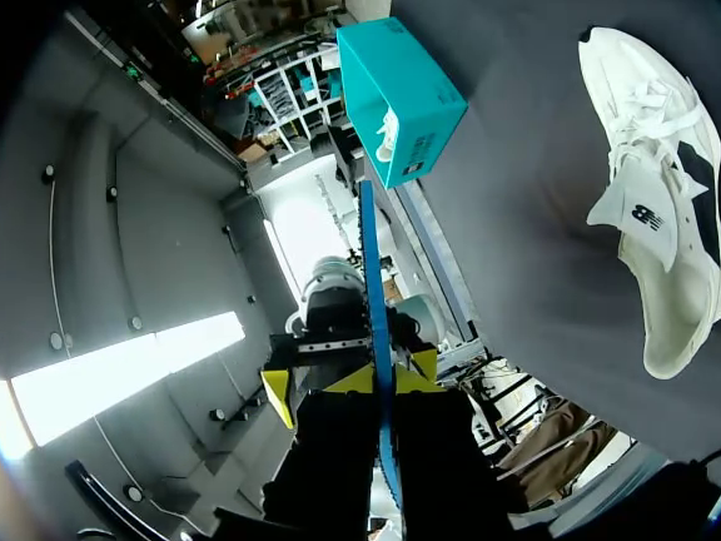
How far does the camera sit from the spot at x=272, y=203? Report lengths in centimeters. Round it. 494 cm
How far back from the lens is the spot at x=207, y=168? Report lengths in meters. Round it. 3.74 m
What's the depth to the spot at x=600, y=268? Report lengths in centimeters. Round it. 24 cm
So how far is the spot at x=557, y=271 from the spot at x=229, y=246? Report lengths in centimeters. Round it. 519 cm
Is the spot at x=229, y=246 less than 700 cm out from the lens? yes
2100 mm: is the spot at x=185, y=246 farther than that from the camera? yes
